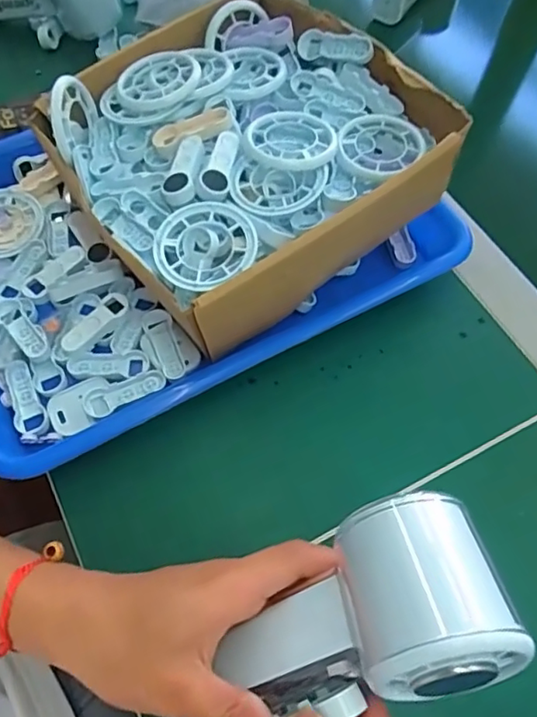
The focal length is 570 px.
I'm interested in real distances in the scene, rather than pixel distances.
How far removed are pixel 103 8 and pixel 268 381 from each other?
0.365 m

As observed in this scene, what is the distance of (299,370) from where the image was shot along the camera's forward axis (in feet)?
1.201

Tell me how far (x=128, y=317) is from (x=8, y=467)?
11.8cm

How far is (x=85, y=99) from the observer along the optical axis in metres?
0.362

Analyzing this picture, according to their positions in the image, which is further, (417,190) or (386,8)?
(386,8)

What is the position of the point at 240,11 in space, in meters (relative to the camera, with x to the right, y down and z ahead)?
(-0.019, -0.237, 0.385)

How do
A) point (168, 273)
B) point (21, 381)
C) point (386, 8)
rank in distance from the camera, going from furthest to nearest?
point (386, 8)
point (21, 381)
point (168, 273)

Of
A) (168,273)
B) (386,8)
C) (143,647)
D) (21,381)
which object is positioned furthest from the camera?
(386,8)

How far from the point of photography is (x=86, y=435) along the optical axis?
1.024 ft

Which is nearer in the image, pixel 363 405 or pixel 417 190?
pixel 417 190

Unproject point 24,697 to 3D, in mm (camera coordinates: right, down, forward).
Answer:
(-143, 198, 328)

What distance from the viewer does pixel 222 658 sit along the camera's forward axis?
24.7 cm

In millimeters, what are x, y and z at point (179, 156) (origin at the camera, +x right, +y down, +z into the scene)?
(-54, -123, 342)

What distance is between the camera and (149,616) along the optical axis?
0.237m

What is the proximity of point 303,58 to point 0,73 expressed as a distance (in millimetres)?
320

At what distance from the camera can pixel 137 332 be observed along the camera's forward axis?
1.197 ft

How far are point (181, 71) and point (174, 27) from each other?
35 millimetres

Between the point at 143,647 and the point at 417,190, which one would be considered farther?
the point at 417,190

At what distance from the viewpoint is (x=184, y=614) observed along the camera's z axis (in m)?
0.235

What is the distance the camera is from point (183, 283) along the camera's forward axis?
0.312m

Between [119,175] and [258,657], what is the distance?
0.280 meters

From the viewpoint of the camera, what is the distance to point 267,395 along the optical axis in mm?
360

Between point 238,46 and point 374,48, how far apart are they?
0.093 meters
